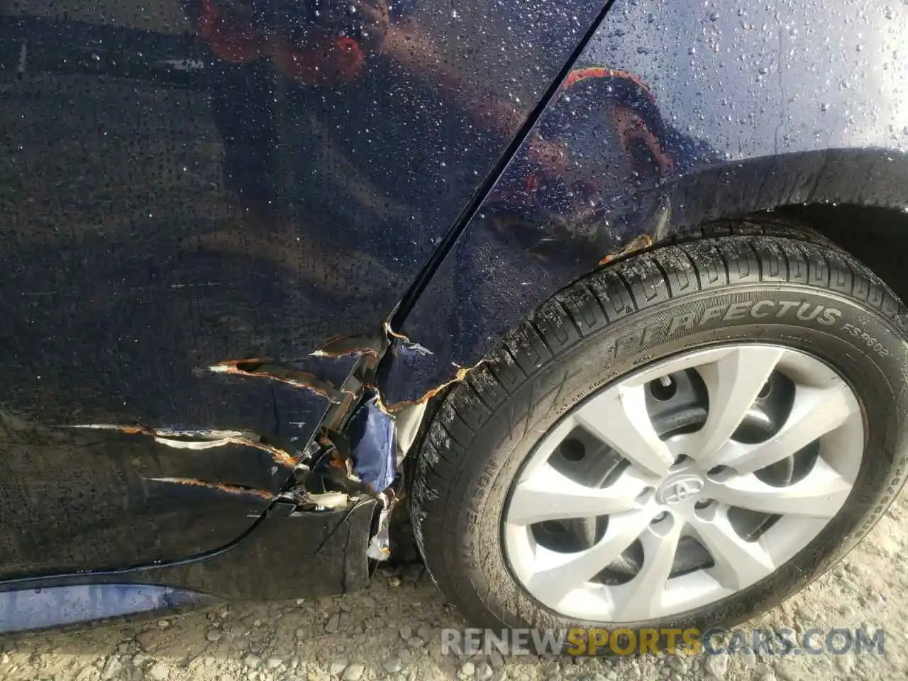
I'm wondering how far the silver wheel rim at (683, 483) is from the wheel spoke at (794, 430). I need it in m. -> Close to 0.125 m.
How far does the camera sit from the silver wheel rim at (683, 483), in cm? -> Around 103.0 cm.
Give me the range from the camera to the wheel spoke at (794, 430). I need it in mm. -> Around 1011 mm.
